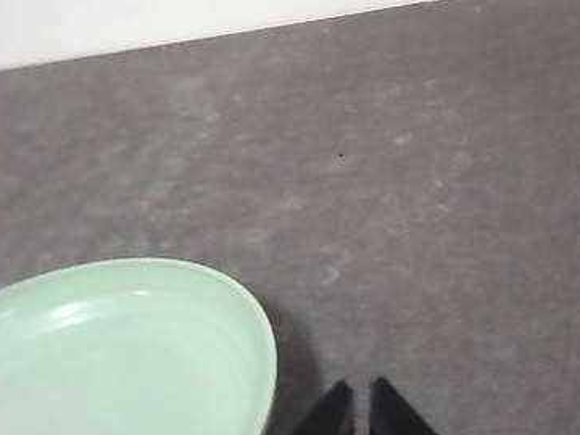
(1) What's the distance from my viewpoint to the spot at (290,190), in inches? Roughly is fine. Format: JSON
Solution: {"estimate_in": 17}
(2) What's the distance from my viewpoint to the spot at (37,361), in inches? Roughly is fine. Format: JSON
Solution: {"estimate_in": 14}
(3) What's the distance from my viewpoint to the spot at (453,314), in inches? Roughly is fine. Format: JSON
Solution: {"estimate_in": 12}
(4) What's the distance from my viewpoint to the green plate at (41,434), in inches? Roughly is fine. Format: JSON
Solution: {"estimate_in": 12}
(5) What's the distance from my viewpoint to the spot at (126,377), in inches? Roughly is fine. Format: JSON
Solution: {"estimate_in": 13}
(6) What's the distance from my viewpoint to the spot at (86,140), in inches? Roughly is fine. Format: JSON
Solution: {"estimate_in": 23}
